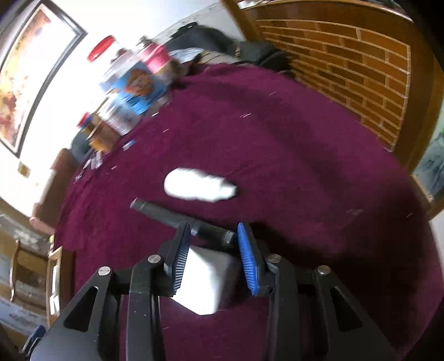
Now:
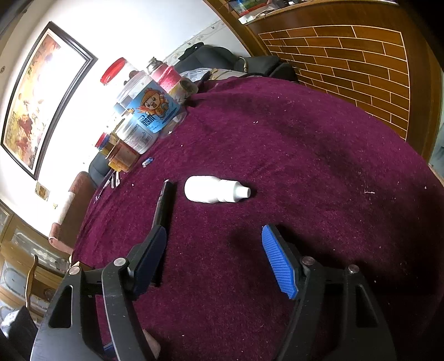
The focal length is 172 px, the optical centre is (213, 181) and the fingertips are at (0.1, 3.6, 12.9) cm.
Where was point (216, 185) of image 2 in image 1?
[199, 182]
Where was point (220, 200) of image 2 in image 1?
[199, 197]
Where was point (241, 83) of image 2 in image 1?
[232, 71]
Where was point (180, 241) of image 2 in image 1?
[157, 235]
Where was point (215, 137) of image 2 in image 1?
[200, 127]
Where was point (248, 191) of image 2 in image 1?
[233, 192]
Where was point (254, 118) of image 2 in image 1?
[243, 113]
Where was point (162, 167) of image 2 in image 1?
[143, 153]
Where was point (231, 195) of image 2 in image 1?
[213, 194]
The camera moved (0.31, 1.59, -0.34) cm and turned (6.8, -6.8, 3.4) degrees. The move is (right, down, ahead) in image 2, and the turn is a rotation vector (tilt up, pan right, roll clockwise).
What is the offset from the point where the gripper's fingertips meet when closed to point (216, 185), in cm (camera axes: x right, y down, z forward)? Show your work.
Same point in image 1: (199, 182)
Lens distortion: small
With the camera's turn undone = (199, 182) rotated by (-6.8, 6.8, -3.4) degrees = (220, 203)
Shift in y = 203 - 185 = 18 px
Pixels from centre = 203 - 181 = 22 px
Depth = (focal length * move down - pixels from centre * move ahead) / shift = (172 * 1.59 - 22 * (-0.34)) / 18 = (273.48 - (-7.48)) / 18 = 280.96 / 18 = 15.6 cm
Right of the camera = (x - centre x) * depth / focal length = (216 - 213) * 15.6 / 172 = 0.3 cm
Down from the camera = (y - centre y) * depth / focal length = (185 - 181) * 15.6 / 172 = 0.4 cm
Offset = (right, down, depth) - fingertips = (0.3, 0.4, 15.6) - (0.1, 3.6, 12.9) = (0.2, -3.2, 2.7) cm
Between the fingers? no
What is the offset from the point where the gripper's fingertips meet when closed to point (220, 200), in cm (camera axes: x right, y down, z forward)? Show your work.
Same point in image 1: (199, 197)
Lens distortion: small
With the camera's turn undone = (199, 197) rotated by (-6.8, 6.8, -3.4) degrees = (221, 218)
Shift in y = 218 - 200 = 18 px
Pixels from centre = 218 - 181 = 37 px
Depth = (focal length * move down - pixels from centre * move ahead) / shift = (172 * 1.59 - 37 * (-0.34)) / 18 = (273.48 - (-12.58)) / 18 = 286.06 / 18 = 15.9 cm
Right of the camera = (x - centre x) * depth / focal length = (220 - 213) * 15.9 / 172 = 0.6 cm
Down from the camera = (y - centre y) * depth / focal length = (200 - 181) * 15.9 / 172 = 1.8 cm
Offset = (right, down, depth) - fingertips = (0.6, 1.8, 15.9) - (0.1, 3.6, 12.9) = (0.5, -1.8, 3.0) cm
Between the fingers? no
